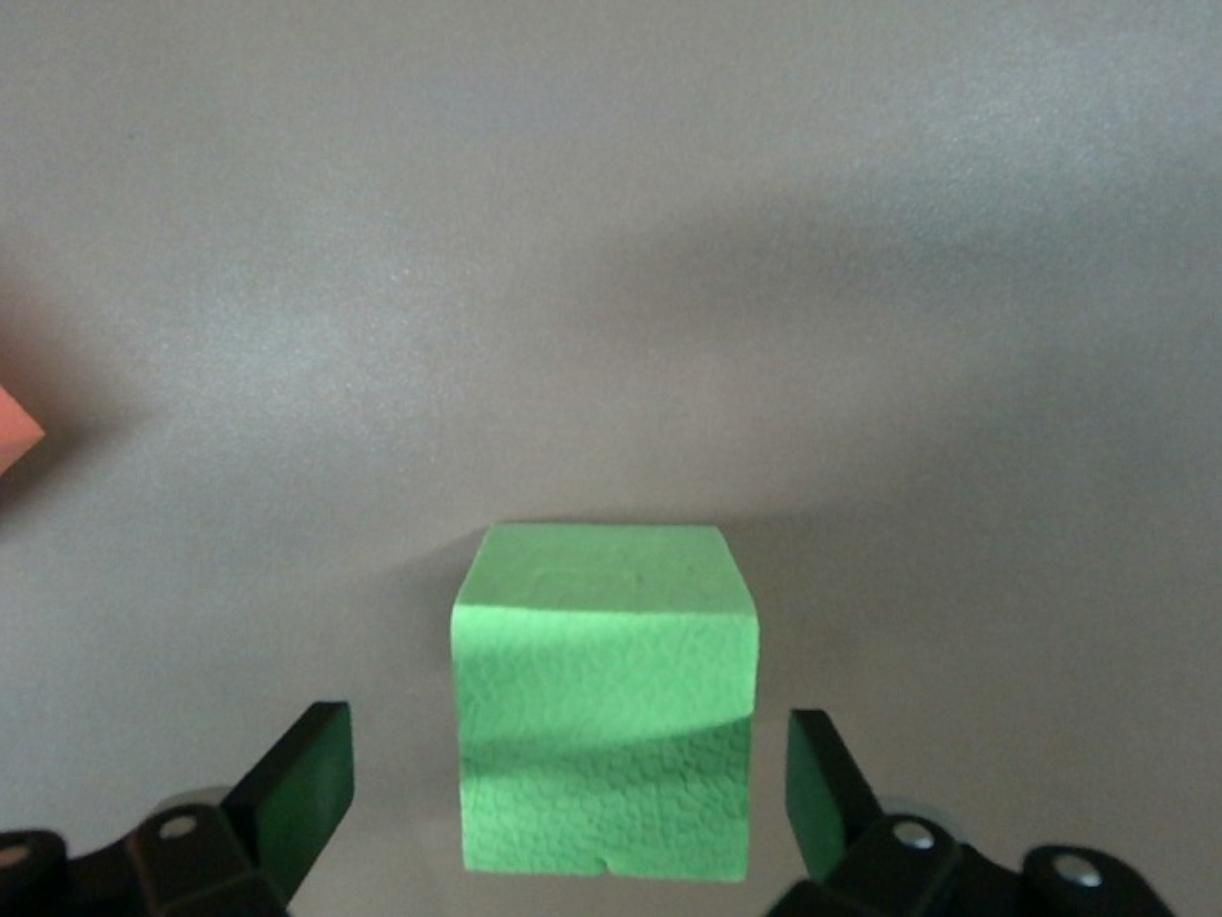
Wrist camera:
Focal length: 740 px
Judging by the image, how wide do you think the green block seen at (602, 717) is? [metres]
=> 0.059
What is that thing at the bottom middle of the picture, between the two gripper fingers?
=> It is a green block with a wrinkled, textured front face.
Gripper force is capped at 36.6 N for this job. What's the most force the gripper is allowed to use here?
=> The gripper force is capped at 36.6 N.
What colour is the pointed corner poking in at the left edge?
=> Orange-red
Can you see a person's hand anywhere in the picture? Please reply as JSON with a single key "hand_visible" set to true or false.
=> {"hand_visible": false}
